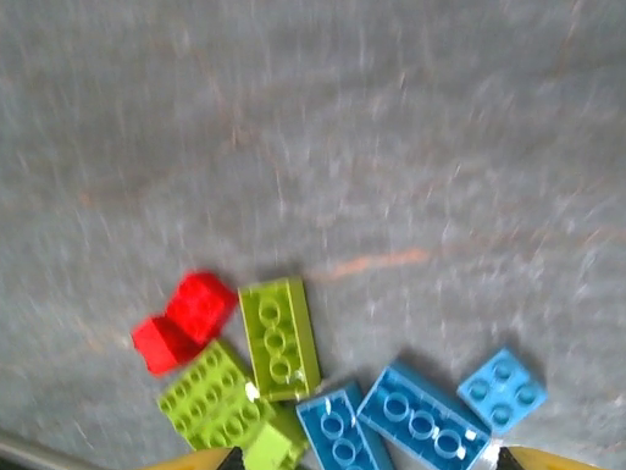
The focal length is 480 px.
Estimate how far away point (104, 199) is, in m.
0.319
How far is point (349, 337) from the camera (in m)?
0.277
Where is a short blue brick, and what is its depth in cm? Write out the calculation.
Position in the image: (355, 463)
Endpoints: (320, 462), (378, 436)
Size in pixels = sqrt((378 - 320)**2 + (462 - 436)**2) = 64 px
True size ~ 3.5 cm
Distance = focal length * true size / size in pixels = 480 * 3.5 / 64 = 26.2 cm
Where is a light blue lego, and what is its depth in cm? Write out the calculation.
Position in the image: (502, 391)
Endpoints: (478, 415), (527, 370)
Size in pixels = sqrt((527 - 478)**2 + (415 - 370)**2) = 67 px
True size ~ 3.3 cm
Distance = focal length * true size / size in pixels = 480 * 3.3 / 67 = 23.6 cm
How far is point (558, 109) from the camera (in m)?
0.235
